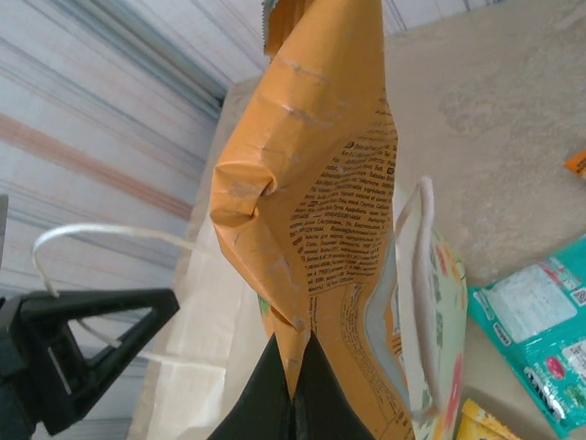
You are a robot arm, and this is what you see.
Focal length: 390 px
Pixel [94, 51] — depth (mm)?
Around 655 mm
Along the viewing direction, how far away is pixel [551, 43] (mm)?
Around 442 mm
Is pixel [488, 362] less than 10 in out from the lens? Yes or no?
No
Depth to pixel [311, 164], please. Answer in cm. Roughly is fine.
Around 8 cm
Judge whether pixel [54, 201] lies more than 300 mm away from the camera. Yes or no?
Yes
